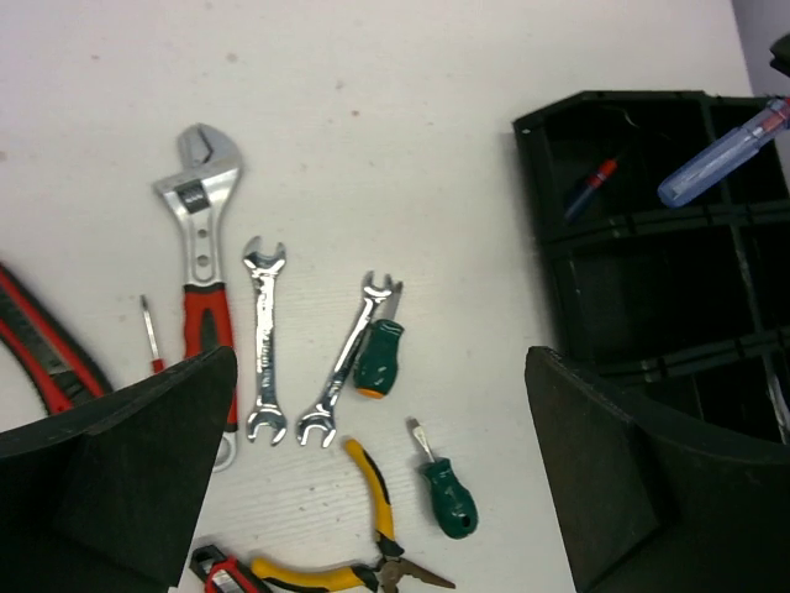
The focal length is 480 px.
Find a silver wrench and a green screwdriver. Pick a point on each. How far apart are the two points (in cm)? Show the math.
Silver wrench: at (264, 268), depth ~ 37.2 cm
Green screwdriver: at (453, 507), depth ~ 36.6 cm
Gap in the image plane ~ 23.2 cm
Depth gap = 37.2 - 36.6 = 0.6 cm
Straight-line distance = sqrt(gap in the image plane**2 + depth gap**2) = sqrt(23.2**2 + 0.6**2) = 23.2 cm
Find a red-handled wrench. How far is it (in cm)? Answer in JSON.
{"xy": [195, 194], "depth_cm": 35.1}
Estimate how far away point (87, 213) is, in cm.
33.8
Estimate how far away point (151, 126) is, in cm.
36.0
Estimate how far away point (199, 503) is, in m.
0.12
